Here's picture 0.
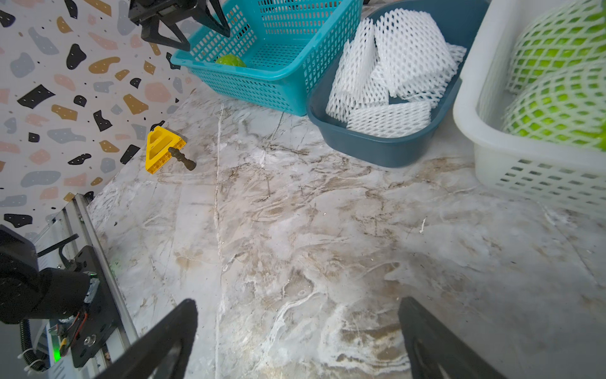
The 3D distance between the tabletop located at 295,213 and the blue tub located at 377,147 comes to 13.0 centimetres.
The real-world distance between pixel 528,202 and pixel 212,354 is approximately 36.3 centimetres.
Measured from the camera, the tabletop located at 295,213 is 29.1 centimetres away.
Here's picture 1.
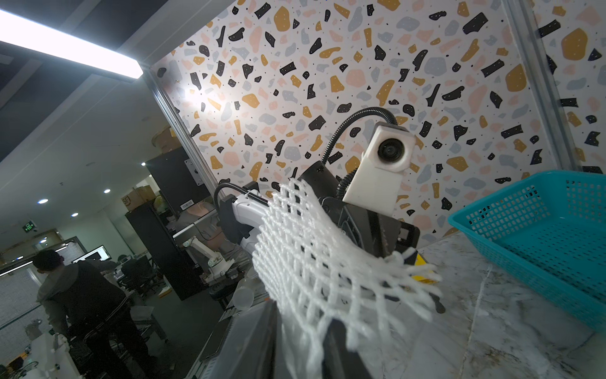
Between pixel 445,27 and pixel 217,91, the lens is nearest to pixel 445,27.
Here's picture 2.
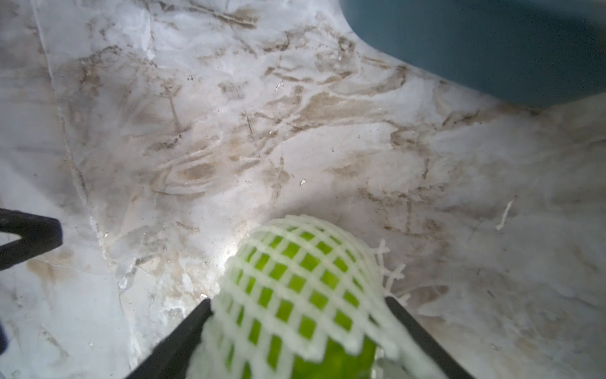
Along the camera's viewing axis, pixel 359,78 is 12.6 centimetres out.
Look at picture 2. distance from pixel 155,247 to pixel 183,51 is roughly 13.0 centimetres
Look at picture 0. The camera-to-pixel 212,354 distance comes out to 24.3 centimetres.
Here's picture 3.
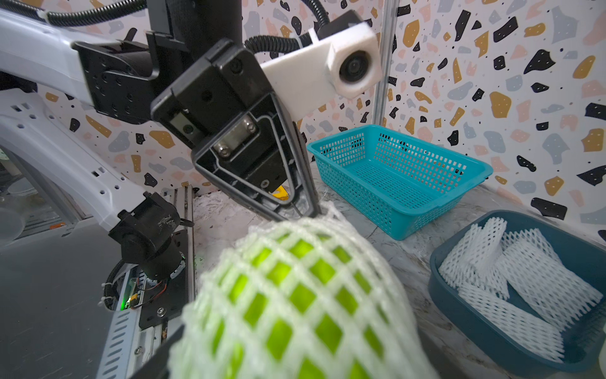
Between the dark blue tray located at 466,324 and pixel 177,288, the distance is 45.1 centimetres.
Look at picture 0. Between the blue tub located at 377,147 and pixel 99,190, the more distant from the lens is pixel 99,190.
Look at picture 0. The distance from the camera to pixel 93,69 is 48.6 centimetres.
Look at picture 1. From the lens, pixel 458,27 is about 60.0 centimetres away.
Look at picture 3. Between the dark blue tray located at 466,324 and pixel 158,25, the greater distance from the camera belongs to the dark blue tray located at 466,324.
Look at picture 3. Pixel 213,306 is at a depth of 6.1 centimetres.
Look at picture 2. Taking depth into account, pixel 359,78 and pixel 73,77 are 21.6 centimetres apart.
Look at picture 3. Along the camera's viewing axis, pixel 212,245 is 46.9 centimetres out.
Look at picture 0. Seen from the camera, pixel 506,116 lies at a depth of 20.9 centimetres.
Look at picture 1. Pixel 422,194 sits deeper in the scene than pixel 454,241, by 9.5 centimetres.
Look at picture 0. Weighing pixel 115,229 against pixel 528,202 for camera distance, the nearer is pixel 528,202.
